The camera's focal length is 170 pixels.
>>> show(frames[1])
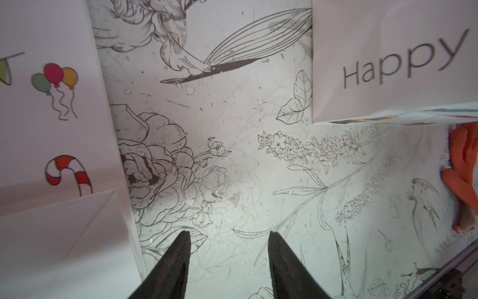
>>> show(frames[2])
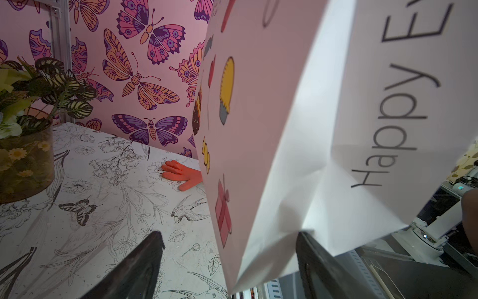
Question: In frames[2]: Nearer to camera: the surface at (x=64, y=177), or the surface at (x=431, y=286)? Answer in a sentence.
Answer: The nearer one is the surface at (x=64, y=177).

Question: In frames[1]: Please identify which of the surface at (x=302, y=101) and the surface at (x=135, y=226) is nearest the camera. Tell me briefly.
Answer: The surface at (x=135, y=226), I think.

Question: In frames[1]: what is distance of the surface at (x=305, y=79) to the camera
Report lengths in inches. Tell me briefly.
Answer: Estimated at 7.8 in.

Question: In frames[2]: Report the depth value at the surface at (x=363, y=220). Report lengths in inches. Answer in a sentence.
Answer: It's 3.6 in away.

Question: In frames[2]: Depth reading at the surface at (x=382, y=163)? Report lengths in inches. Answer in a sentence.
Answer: The surface at (x=382, y=163) sits about 2.9 in away.

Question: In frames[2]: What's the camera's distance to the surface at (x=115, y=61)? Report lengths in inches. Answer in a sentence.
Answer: The camera is 24.4 in from the surface at (x=115, y=61).

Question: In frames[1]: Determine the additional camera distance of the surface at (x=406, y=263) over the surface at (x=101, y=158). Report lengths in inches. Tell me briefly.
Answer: 6.3 in farther.

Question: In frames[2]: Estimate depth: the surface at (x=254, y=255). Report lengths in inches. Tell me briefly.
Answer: 3.5 in or so.

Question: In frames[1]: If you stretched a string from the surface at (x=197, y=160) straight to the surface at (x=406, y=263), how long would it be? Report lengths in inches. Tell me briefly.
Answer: ~15.6 in

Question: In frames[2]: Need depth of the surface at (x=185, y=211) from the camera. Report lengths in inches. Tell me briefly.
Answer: Roughly 20.7 in from the viewpoint.

